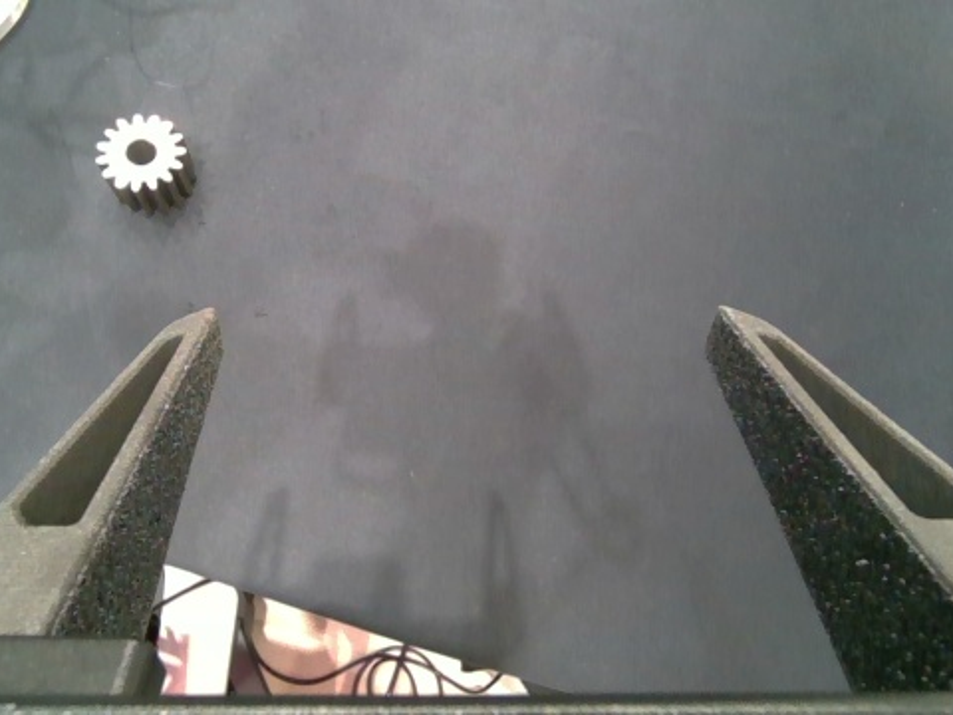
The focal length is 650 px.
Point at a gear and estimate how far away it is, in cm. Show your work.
Position in the image: (143, 159)
Opposite edges: (126, 120), (166, 209)
Size in pixels = sqrt((166 - 126)^2 + (209 - 120)^2) = 98 px
Actual size ≈ 4.5 cm
Depth = focal length * actual size / size in pixels = 650 * 4.5 / 98 = 29.8 cm
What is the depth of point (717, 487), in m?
0.321
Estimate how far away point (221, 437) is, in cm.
30.5
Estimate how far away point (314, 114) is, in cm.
35.1
